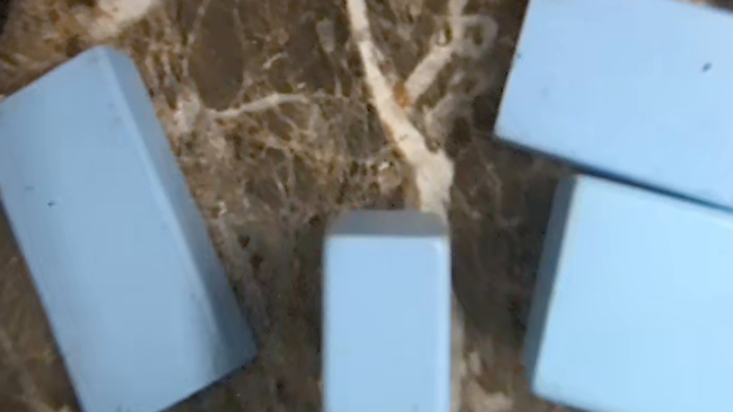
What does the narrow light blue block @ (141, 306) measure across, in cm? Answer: 3.1
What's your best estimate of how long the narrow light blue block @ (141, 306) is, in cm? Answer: 6.0
